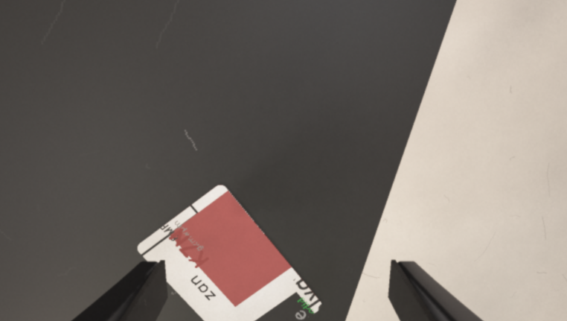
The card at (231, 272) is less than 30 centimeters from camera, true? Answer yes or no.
Yes.
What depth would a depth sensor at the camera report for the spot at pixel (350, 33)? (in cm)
15.8
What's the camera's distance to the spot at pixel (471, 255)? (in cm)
18.6
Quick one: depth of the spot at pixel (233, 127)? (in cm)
16.3
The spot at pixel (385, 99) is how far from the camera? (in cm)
16.5
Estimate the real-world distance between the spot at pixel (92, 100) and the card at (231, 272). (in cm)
10.4
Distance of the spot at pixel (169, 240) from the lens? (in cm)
17.1
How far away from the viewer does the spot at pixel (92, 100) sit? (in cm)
15.6
